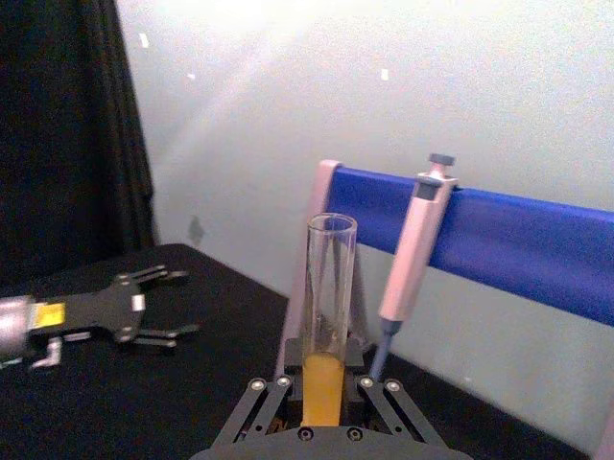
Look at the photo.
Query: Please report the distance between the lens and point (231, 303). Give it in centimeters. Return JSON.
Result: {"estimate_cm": 64}
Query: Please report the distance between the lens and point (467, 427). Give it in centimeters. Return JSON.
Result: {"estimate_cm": 40}
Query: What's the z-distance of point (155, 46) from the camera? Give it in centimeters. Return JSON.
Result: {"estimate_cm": 79}
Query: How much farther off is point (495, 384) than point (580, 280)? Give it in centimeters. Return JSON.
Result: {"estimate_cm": 19}
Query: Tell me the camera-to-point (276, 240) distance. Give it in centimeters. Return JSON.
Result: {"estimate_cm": 66}
